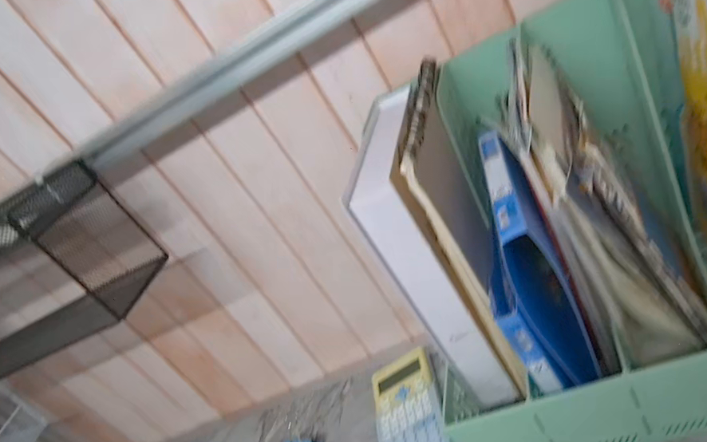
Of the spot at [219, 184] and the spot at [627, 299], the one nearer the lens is the spot at [627, 299].
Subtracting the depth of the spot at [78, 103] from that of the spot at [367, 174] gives -19.4 cm.
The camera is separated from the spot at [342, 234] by 68.0 cm.
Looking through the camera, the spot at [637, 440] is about 39.6 cm away.
